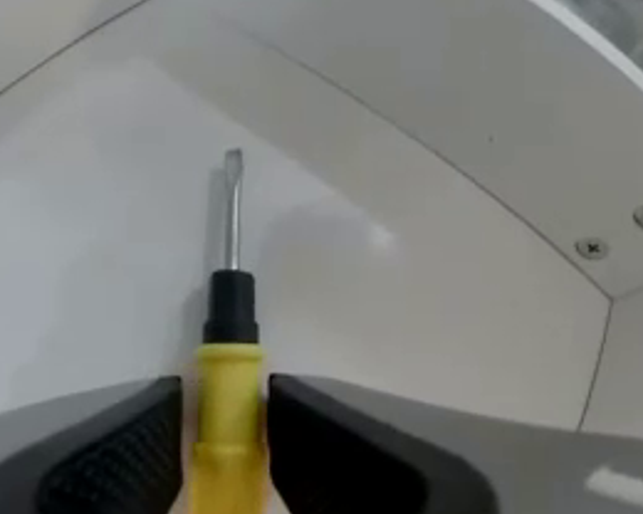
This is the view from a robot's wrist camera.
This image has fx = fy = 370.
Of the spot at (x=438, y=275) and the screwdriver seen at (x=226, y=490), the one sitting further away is the spot at (x=438, y=275).
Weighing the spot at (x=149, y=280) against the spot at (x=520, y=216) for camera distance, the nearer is the spot at (x=149, y=280).
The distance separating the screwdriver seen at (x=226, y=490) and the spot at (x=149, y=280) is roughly 6.8 centimetres.
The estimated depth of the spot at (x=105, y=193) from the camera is 11.3 centimetres.
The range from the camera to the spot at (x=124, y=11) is 14.2 centimetres.
